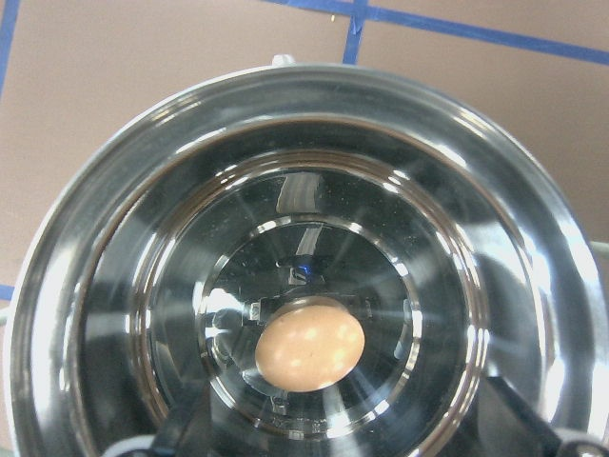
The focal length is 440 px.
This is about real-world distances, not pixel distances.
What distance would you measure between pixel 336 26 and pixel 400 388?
250 millimetres

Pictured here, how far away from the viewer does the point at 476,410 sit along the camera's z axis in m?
0.24

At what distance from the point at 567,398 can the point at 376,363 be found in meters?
0.11

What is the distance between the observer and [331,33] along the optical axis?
31.6cm

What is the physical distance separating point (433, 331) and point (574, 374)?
0.09 metres

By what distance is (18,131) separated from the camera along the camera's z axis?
1.018ft

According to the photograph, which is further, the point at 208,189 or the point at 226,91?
the point at 208,189

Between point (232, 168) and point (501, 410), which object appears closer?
point (501, 410)

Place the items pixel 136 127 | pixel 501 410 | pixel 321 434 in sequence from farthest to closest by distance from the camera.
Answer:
pixel 321 434, pixel 136 127, pixel 501 410

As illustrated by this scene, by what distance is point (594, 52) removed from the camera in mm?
319

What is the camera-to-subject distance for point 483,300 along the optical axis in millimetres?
233

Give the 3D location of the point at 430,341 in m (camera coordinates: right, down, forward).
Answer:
(0.073, 0.068, 0.263)

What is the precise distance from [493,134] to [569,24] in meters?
0.21

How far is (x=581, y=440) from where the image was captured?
105 mm

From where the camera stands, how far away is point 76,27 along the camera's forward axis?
0.31m

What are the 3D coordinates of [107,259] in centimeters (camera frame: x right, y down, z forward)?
(-8.8, 1.4, 19.1)

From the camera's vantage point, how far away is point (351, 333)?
0.773ft

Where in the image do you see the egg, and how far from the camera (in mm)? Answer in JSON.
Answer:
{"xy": [308, 344], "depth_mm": 230}
